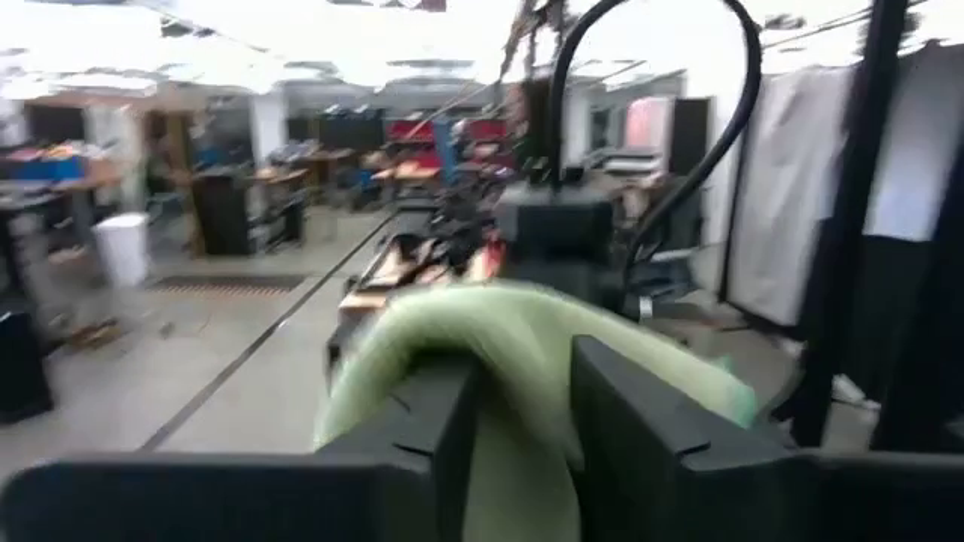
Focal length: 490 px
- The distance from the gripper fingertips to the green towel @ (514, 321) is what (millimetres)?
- approximately 15 mm
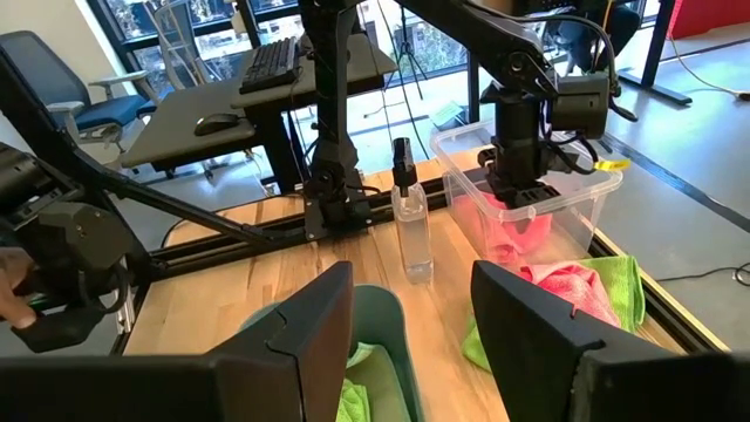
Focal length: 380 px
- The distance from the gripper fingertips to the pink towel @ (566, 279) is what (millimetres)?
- approximately 417 mm
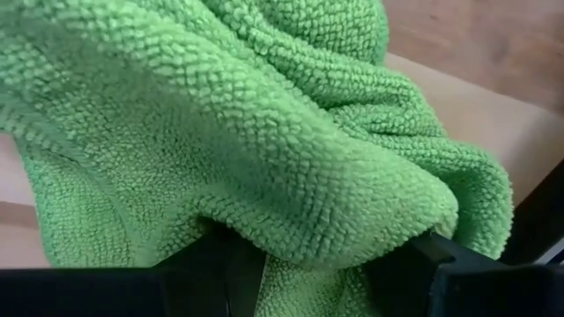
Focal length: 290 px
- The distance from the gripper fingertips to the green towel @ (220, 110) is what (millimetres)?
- approximately 60 mm
